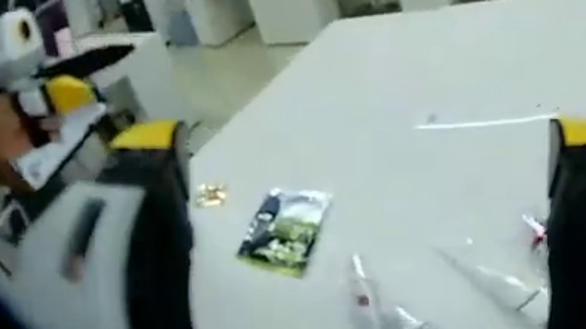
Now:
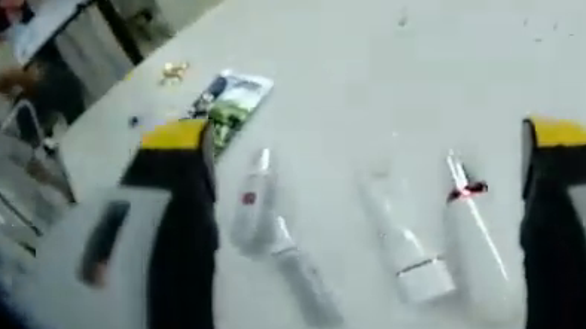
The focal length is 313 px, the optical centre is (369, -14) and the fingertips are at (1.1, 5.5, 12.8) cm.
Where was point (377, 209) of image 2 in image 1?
[472, 272]
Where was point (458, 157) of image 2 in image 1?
[530, 213]
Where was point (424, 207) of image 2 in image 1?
[514, 258]
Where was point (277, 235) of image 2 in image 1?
[402, 322]
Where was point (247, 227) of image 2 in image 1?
[371, 323]
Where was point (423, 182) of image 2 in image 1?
[504, 242]
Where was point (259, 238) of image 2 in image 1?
out of view
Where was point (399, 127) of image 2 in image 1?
[460, 211]
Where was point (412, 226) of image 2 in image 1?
[512, 273]
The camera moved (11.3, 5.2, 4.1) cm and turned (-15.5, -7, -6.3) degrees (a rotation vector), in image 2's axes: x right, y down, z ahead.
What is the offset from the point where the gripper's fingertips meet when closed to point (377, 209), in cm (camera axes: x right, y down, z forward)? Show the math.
In image 1: (472, 272)
Lens distortion: too large to triangulate
Estimated depth ≈ 26.0 cm
Right of the camera ≈ 0.8 cm
Down from the camera ≈ 22.8 cm
From the fingertips = (right, down, depth) − fingertips = (0.8, 22.8, 26.0) − (1.1, 5.5, 12.8) = (-0.3, 17.3, 13.2) cm
Between the fingers? no
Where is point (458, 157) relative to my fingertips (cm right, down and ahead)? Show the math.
In image 1: (530, 213)
Lens distortion: too large to triangulate
Estimated depth ≈ 30.3 cm
Right of the camera ≈ 10.0 cm
Down from the camera ≈ 19.2 cm
From the fingertips = (right, down, depth) − fingertips = (10.0, 19.2, 30.3) − (1.1, 5.5, 12.8) = (8.9, 13.7, 17.5) cm
Between the fingers? no
